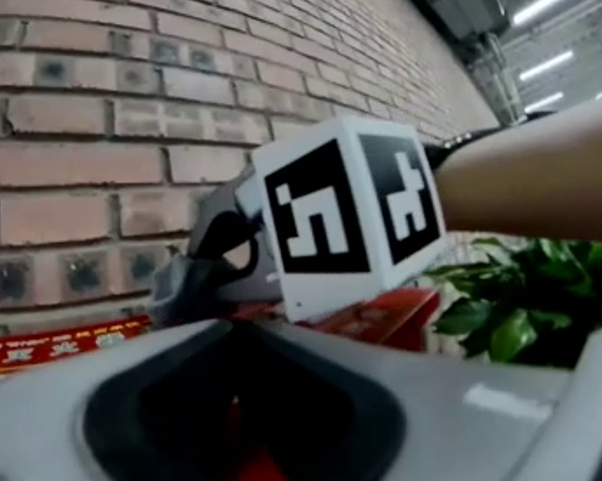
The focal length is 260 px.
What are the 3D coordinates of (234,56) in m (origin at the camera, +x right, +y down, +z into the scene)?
(-0.095, -0.304, 0.359)

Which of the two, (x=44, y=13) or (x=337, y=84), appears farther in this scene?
(x=337, y=84)

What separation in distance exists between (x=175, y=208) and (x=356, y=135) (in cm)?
24.5

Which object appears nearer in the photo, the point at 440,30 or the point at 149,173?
the point at 149,173

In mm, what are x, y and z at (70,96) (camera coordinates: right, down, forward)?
(-248, -156, 187)

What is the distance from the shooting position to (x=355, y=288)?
102mm

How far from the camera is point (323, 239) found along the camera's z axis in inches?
4.26

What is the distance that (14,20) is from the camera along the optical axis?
122 mm

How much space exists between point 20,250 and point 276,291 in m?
0.239

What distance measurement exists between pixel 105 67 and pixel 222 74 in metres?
0.178

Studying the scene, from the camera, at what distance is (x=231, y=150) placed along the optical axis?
0.336 metres

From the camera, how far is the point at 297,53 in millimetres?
478

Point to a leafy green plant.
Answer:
[548, 286]

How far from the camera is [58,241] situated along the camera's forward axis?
184 millimetres

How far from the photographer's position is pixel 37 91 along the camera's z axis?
0.159 meters

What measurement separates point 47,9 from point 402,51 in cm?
131.0

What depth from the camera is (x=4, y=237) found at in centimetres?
14.6

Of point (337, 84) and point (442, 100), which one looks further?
point (442, 100)
